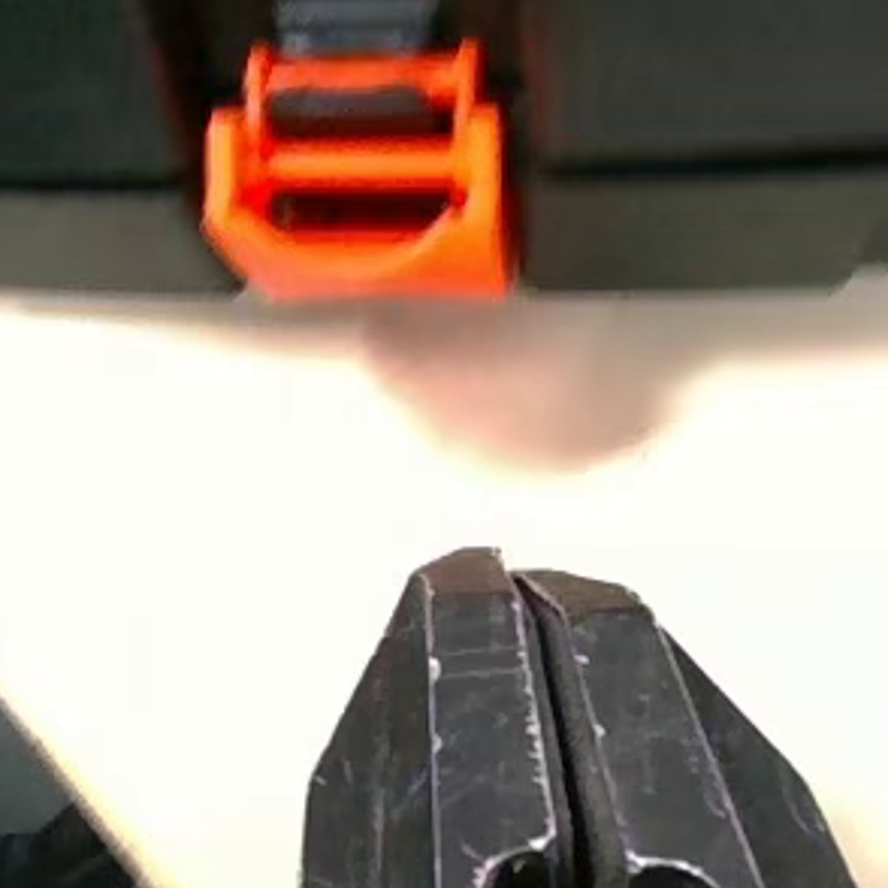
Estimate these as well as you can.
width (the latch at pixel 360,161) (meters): 0.029
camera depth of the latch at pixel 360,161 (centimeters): 11.3
